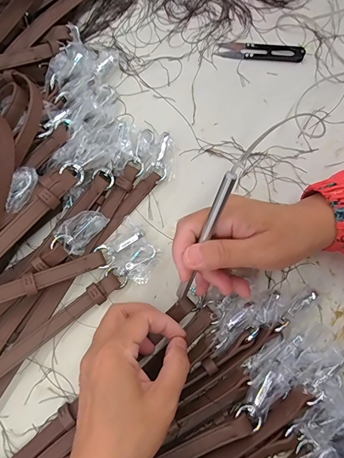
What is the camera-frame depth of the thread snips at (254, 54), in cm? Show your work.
Edge pixels: (217, 50), (305, 54)
True size parallel to the image plane: about 10.6 cm
Size in the image = sqrt((305 - 217)^2 + (54 - 50)^2) = 88 px
Focal length: about 330 px
Depth = focal length * true size / size in the image = 330 * 10.6 / 88 = 39.8 cm
